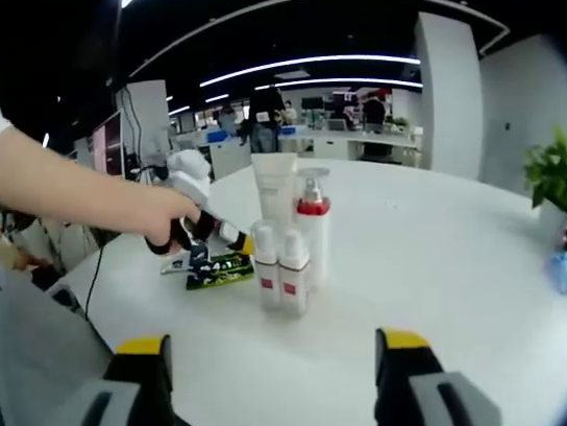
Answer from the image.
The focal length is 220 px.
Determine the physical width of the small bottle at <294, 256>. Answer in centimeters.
Around 3.0 centimeters, I'd say.
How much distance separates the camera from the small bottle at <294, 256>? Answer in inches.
Roughly 8.8 inches.
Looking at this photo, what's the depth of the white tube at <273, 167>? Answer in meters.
It's about 0.251 meters away.
